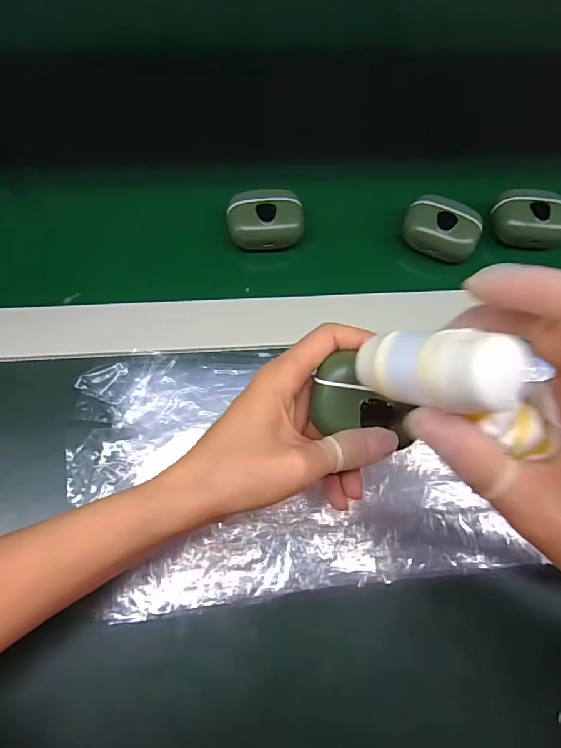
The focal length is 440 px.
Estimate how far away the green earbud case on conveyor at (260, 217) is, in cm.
34.4
